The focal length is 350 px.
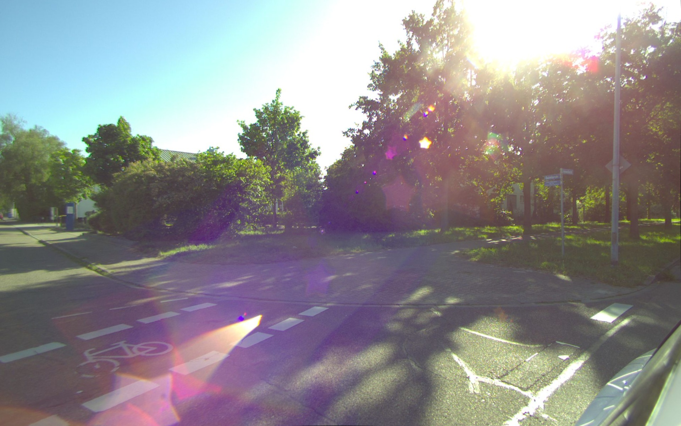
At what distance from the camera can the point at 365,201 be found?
2117cm

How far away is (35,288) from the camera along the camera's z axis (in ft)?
22.7

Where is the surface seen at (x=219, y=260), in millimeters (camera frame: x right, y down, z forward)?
(-3239, 1381, 9787)

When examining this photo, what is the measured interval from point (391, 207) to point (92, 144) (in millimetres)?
17725

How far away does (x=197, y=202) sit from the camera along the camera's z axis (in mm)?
15096

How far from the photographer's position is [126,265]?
937cm

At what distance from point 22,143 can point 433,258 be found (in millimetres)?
58305

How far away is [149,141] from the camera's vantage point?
71.9 ft

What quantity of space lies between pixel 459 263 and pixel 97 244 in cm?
1512

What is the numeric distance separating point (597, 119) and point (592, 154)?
389 cm

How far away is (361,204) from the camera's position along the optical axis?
21056mm

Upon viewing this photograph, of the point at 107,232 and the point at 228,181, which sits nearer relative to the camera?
the point at 228,181

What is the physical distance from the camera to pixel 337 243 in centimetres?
1376

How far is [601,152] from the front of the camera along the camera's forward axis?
55.4ft

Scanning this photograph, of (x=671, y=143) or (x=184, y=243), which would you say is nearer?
(x=184, y=243)

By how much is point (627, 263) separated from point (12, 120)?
225ft

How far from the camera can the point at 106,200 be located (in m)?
15.5

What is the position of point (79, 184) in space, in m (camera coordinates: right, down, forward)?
(-21.21, -1.99, 29.08)

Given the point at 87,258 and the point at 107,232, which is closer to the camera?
the point at 87,258

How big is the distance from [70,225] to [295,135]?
17.9 metres

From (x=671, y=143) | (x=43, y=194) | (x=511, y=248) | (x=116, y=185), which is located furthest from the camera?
(x=43, y=194)

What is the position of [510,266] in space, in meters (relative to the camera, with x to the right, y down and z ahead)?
(4.65, 1.47, 9.37)

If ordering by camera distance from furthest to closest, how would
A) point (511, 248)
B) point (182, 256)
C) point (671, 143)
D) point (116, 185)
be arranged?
point (671, 143) → point (116, 185) → point (511, 248) → point (182, 256)
